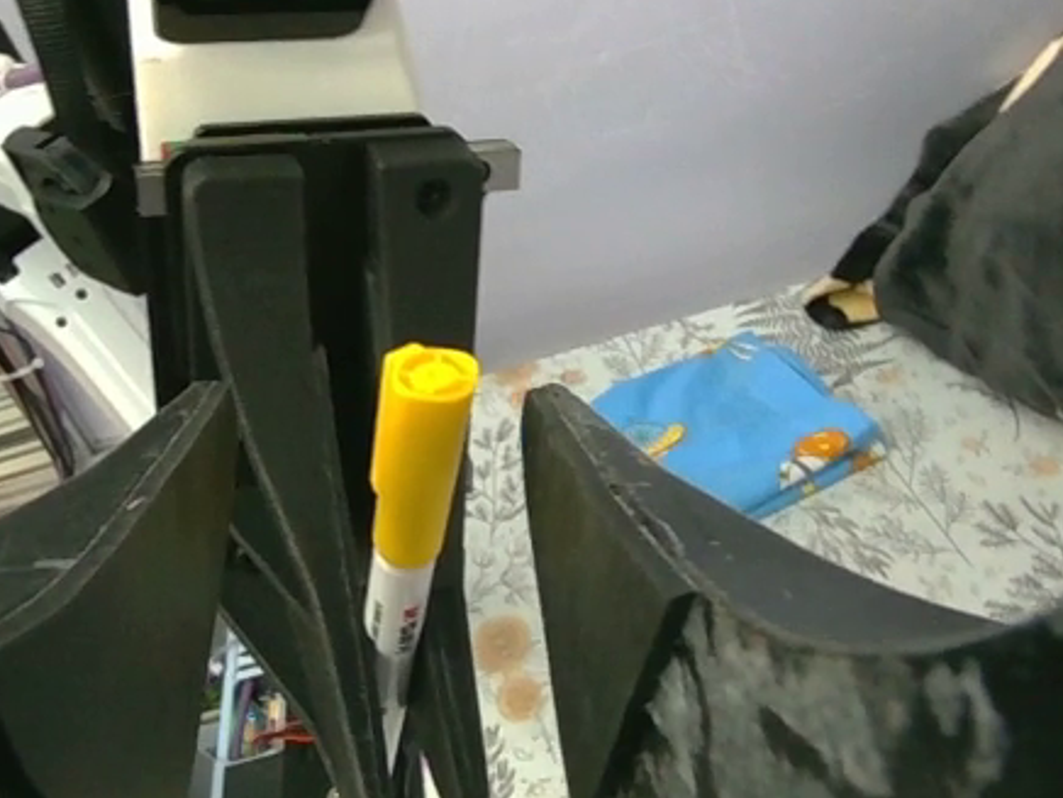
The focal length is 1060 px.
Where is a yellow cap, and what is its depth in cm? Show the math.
Pixel: (430, 377)
Edges: (374, 450), (458, 464)
Size in the image = sqrt((458 - 374)^2 + (464 - 450)^2) = 85 px
Real size ≈ 1.2 cm
Depth = focal length * real size / size in the image = 1060 * 1.2 / 85 = 15.0 cm
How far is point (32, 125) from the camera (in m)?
0.399
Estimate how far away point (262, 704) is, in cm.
66.1
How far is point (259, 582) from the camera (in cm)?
21.9
